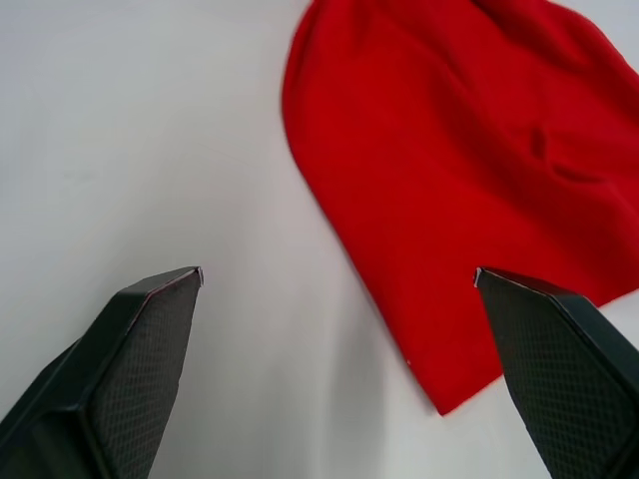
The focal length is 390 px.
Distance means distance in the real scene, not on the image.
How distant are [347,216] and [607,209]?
0.11 metres

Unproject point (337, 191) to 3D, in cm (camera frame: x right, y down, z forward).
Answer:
(0.8, -1.9, 16.4)

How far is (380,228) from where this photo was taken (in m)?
0.16

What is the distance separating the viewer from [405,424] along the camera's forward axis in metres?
0.13

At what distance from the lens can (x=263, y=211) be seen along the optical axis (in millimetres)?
155

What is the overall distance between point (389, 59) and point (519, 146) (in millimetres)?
81

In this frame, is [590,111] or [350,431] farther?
[590,111]

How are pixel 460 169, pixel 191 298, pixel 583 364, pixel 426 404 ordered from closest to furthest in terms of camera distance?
1. pixel 583 364
2. pixel 191 298
3. pixel 426 404
4. pixel 460 169

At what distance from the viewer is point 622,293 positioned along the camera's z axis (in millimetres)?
166

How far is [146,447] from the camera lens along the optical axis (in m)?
0.07

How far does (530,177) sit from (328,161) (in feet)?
0.31

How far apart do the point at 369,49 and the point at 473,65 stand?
61mm

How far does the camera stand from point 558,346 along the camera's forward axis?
67 millimetres

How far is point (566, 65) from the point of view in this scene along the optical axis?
0.794ft

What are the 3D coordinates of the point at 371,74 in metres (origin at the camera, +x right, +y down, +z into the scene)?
(0.027, -0.084, 0.199)

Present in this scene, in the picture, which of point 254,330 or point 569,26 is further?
point 569,26

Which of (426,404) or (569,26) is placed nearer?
(426,404)

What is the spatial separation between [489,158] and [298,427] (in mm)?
147

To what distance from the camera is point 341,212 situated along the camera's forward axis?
0.523 feet

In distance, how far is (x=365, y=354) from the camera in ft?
0.45

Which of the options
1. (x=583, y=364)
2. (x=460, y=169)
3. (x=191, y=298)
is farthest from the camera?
(x=460, y=169)

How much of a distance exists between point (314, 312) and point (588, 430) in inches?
3.58

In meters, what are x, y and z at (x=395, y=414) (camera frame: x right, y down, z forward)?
(0.026, 0.059, 0.129)
